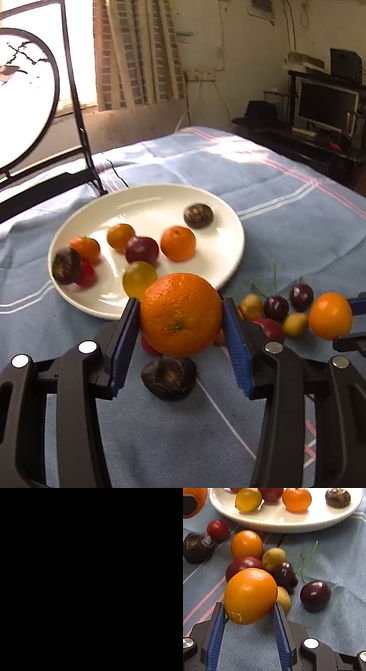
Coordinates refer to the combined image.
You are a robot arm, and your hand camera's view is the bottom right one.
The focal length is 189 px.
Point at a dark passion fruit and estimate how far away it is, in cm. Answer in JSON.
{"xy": [198, 547], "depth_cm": 22.5}
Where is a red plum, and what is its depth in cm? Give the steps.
Pixel: (218, 530)
Edge pixels: (210, 521), (226, 539)
Apparent size = √((226 − 210)² + (539 − 521)²) = 24 px
Actual size ≈ 3.3 cm
Distance from the camera = focal length × actual size ÷ apparent size = 189 × 3.3 ÷ 24 = 26.0 cm
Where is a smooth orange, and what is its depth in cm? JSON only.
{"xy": [250, 596], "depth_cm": 10.6}
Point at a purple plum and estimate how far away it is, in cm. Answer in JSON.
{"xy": [315, 596], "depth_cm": 15.8}
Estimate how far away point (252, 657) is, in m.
0.146
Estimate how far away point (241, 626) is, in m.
0.167
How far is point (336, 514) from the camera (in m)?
0.254
